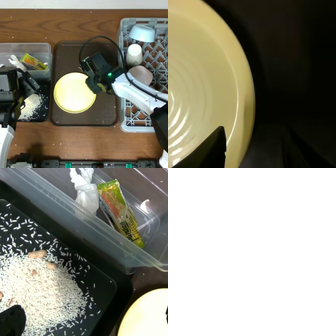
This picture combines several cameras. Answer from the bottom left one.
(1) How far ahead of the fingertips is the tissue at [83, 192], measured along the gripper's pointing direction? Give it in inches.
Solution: Roughly 8.0 inches
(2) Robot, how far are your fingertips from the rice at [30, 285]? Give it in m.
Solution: Roughly 0.174 metres
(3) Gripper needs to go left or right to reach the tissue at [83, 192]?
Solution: Left
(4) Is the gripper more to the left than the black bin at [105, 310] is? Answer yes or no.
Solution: Yes
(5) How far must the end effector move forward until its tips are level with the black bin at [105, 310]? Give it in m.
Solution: Roughly 0.128 metres
